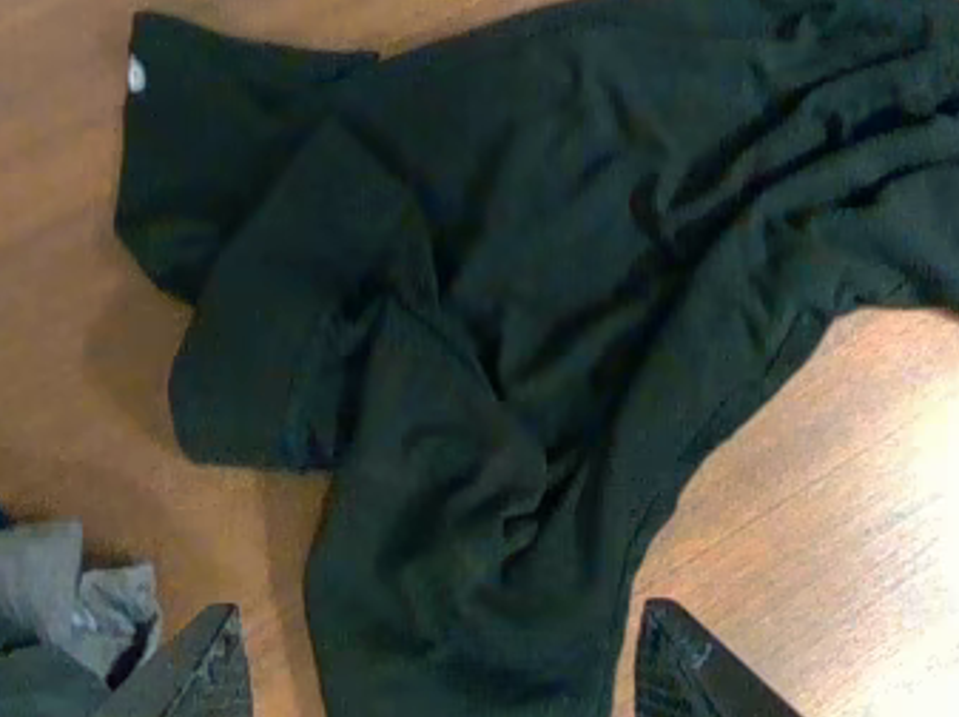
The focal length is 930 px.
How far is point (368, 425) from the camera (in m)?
0.447
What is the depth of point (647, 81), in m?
0.550
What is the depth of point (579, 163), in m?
0.534
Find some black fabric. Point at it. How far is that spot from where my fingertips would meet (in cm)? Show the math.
Where the fingertips would meet: pixel (441, 650), depth ~ 9.5 cm
Black fabric: pixel (519, 237), depth ~ 51.7 cm
Ahead = object depth - fingertip depth = 51.7 - 9.5 = 42.2 cm
Right of the fingertips ~ 3.9 cm
Down from the fingertips ~ -8.2 cm
Total distance = sqrt(ahead**2 + right**2 + down**2) = sqrt(42.2**2 + 3.9**2 + (-8.2)**2) = 43.2 cm
